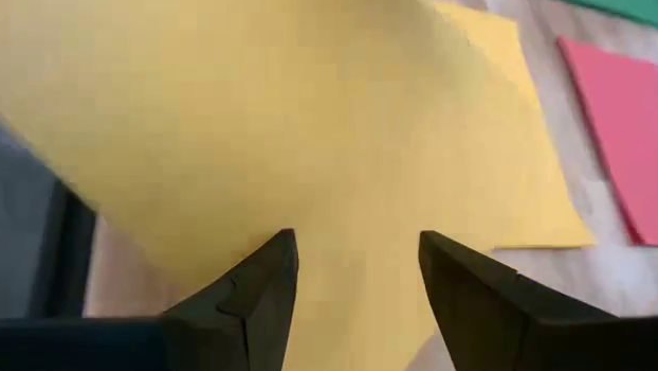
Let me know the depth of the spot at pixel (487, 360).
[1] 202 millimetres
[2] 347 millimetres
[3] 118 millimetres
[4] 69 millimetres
[4] 69 millimetres
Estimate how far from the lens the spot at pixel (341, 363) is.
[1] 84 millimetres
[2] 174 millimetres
[2] 174 millimetres
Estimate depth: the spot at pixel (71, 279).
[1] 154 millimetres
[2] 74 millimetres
[1] 154 millimetres
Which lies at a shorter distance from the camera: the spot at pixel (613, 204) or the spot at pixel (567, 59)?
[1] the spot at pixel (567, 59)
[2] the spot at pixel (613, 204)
[2] the spot at pixel (613, 204)
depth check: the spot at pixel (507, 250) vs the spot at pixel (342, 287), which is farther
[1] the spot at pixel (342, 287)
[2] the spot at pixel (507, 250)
[2] the spot at pixel (507, 250)
